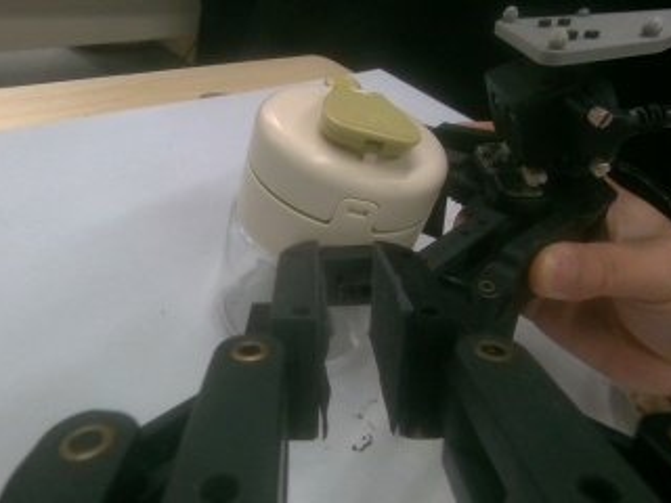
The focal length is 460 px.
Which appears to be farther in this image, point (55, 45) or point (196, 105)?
point (55, 45)

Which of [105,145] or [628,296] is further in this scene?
[105,145]

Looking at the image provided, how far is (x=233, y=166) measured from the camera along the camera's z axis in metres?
0.35

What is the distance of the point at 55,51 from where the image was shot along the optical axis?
1833 millimetres

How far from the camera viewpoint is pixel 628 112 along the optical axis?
0.489 feet

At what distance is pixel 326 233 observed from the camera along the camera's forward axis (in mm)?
163

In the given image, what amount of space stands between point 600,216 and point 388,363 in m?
0.13

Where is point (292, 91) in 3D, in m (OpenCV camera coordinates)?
(-0.017, -0.064, 0.180)

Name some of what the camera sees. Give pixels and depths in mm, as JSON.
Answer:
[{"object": "jar", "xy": [334, 179], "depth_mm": 153}]

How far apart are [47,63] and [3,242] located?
1948mm

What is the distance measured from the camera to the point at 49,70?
5.606 feet

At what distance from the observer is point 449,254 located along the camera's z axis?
0.526 feet

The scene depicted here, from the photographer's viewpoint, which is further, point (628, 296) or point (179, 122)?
point (179, 122)

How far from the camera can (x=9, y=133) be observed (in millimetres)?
297

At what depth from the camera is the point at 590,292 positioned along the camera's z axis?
0.16 metres

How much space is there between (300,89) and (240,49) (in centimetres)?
137.7

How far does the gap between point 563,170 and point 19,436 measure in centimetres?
22.8

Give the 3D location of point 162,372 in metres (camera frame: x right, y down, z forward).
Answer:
(-0.080, 0.055, 0.203)
